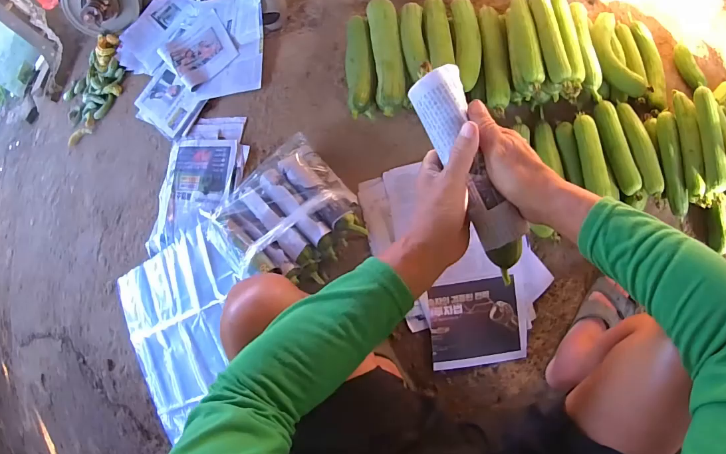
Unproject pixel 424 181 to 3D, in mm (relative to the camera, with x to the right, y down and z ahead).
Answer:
(64, -47, 424)

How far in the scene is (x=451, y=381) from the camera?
78.7 cm

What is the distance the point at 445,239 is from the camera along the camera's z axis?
0.397 m

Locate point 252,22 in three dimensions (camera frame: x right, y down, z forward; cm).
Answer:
(-32.0, -58.6, 104.7)

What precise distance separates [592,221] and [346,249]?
1.900 feet

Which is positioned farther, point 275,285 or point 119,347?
point 119,347

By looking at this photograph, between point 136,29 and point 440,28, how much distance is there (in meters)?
1.102

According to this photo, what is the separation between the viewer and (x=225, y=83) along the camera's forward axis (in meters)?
1.030

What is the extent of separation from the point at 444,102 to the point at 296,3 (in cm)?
88.4

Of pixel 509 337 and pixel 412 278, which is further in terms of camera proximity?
pixel 509 337

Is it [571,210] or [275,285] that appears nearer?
[571,210]

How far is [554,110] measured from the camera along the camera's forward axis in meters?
0.769

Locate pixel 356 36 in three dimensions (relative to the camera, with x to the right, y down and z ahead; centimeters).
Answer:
(-1.2, -43.8, 87.6)

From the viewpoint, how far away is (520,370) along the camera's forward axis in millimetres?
752

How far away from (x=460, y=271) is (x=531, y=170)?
19.00 inches

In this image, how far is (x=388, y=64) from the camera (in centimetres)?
82.6

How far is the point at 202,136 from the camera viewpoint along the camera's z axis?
1028 millimetres

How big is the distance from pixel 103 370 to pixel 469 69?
129.3 cm

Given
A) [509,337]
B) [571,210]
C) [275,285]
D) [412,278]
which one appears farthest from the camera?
[509,337]

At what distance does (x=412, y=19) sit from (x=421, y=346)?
70.8 cm

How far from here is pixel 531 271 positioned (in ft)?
2.509

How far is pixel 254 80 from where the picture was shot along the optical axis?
1.016 m

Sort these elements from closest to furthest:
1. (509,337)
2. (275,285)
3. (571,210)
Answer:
(571,210), (275,285), (509,337)
